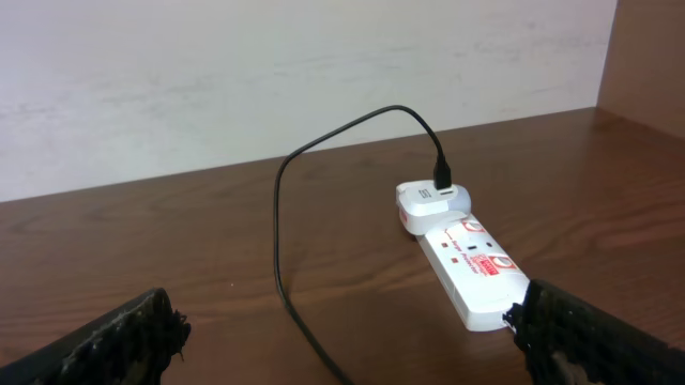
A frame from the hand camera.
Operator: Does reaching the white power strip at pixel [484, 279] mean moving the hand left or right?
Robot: right
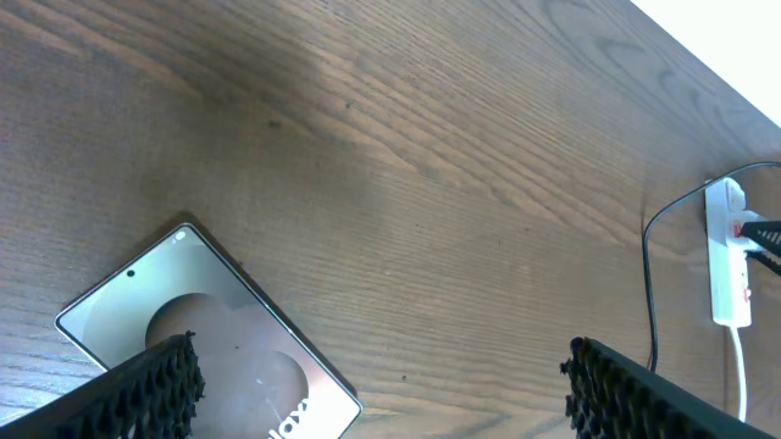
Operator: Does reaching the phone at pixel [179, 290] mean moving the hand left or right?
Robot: left
